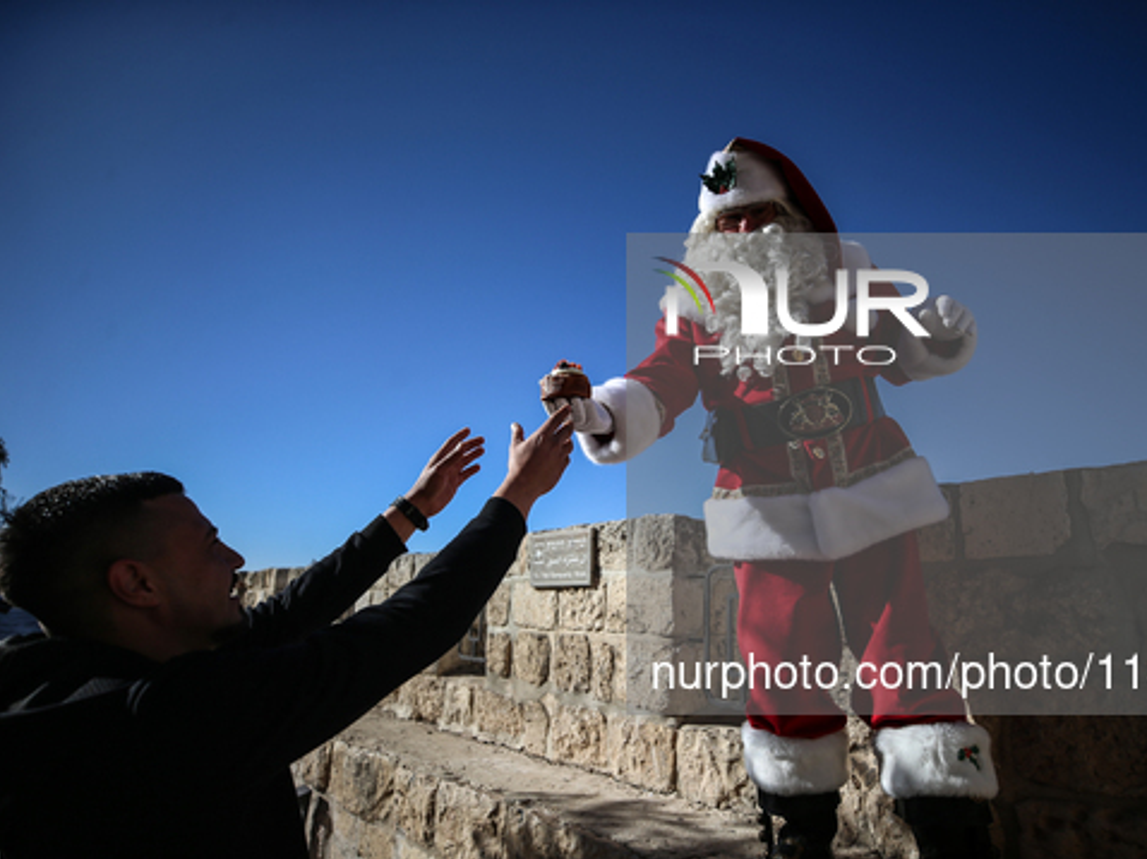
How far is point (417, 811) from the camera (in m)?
3.304
